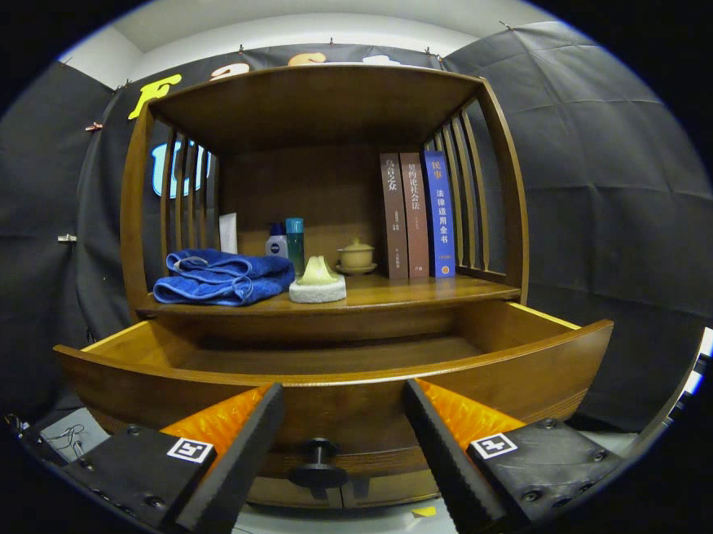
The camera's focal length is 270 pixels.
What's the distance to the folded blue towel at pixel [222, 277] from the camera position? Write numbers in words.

thirteen inches

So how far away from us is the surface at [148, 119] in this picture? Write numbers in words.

ten inches

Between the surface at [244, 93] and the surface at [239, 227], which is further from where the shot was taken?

the surface at [239, 227]

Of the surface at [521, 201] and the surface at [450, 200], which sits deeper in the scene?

the surface at [450, 200]

